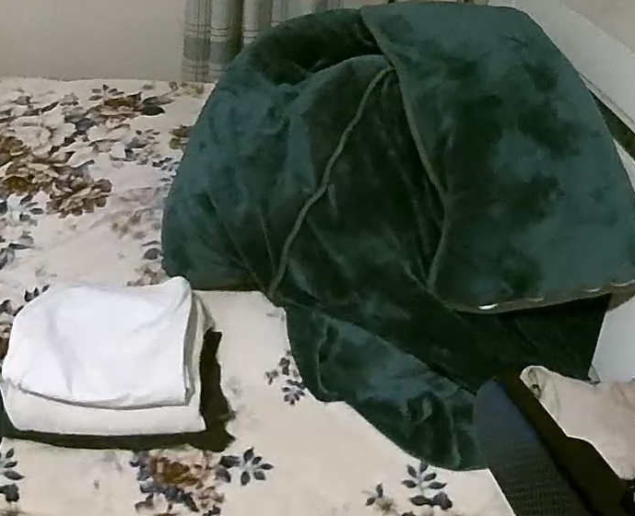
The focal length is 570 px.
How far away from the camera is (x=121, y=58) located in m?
1.631

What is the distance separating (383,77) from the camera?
3.239 feet

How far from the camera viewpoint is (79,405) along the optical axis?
675mm

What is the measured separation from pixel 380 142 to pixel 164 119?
2.089 ft

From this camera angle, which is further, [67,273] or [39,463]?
[67,273]

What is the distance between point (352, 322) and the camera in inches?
34.77

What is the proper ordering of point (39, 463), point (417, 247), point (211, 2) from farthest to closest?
1. point (211, 2)
2. point (417, 247)
3. point (39, 463)

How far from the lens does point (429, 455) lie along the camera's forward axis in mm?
789

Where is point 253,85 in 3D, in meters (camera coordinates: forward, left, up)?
(1.097, 0.124, 0.347)

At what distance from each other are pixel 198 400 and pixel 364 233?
1.216 ft

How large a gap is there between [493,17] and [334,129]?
438 mm

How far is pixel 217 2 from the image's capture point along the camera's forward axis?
1.475 m

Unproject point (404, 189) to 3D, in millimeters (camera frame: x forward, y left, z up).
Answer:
(936, -146, 113)

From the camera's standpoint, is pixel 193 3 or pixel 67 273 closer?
pixel 67 273

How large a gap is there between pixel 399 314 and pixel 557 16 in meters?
0.883

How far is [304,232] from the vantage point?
89.7cm

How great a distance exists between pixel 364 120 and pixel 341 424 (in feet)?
1.661

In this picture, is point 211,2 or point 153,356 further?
point 211,2

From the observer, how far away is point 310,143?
3.171 feet

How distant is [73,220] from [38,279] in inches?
6.61

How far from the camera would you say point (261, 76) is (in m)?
1.108

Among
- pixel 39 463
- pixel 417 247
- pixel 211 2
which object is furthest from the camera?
pixel 211 2

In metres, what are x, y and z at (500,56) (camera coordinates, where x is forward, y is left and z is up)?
(0.944, -0.341, 0.354)
